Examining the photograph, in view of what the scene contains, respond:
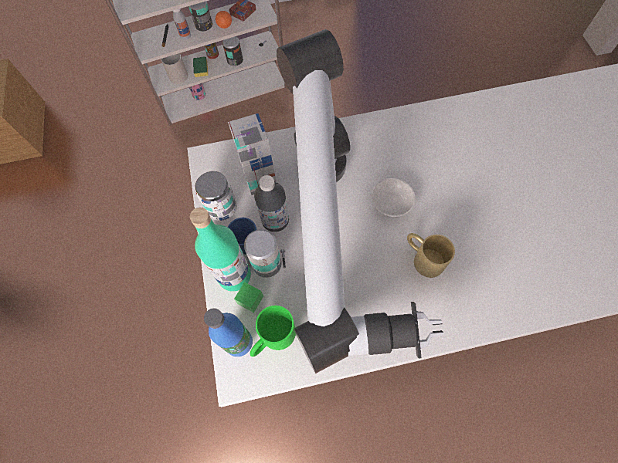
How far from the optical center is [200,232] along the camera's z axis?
2.361 ft

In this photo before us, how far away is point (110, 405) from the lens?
1.558 m

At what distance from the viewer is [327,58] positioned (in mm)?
791

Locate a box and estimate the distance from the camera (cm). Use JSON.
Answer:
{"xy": [252, 149], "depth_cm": 89.1}

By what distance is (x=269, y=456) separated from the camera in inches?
58.10

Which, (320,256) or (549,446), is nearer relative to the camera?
(320,256)

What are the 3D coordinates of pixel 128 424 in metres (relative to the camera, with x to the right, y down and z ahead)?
(-0.642, 0.689, 1.530)

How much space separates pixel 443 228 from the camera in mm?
999

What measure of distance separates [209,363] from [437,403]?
842 millimetres

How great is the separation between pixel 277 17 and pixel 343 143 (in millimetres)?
1091

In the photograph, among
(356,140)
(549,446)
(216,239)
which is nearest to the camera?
(216,239)

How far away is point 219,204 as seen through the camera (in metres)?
0.947

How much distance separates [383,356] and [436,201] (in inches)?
15.45

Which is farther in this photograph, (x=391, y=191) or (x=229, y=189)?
(x=391, y=191)

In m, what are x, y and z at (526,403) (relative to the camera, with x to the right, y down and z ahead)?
(0.770, 0.609, 1.522)

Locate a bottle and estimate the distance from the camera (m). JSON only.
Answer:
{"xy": [220, 251], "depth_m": 0.769}

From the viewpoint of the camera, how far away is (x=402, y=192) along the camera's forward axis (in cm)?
103.2

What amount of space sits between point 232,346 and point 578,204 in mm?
854

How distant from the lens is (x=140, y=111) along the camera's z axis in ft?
6.935

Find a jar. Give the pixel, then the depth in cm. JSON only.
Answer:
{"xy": [216, 195], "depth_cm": 92.7}
